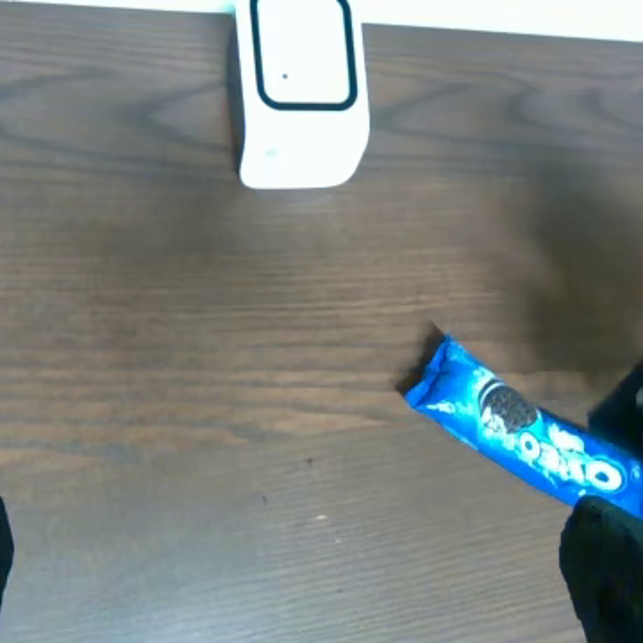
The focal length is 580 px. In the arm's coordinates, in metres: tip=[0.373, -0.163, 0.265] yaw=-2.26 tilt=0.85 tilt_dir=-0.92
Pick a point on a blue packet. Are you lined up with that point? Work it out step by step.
Blue packet: at (551, 454)
Where the gripper would land if it went straight down: (162, 539)
Offset right in the picture: about 0.232 m
Offset up in the picture: about 0.051 m
Picture right, in the arm's axes = (cos(yaw), sin(yaw)) = (cos(-2.26), sin(-2.26)) = (-0.636, -0.772)
Picture up, in the arm's axes = (-sin(yaw), cos(yaw)) = (0.772, -0.636)
Move = offset right * picture right + offset up * picture up = 0.232 * (-0.636, -0.772) + 0.051 * (0.772, -0.636) = (-0.108, -0.212) m
Target = tip + move = (0.373, -0.163) + (-0.108, -0.212) = (0.265, -0.375) m
Distance to move = sqrt((-0.108)^2 + (-0.212)^2) = 0.238 m
Lined up (within 0.02 m)? 0.238 >= 0.02, so no
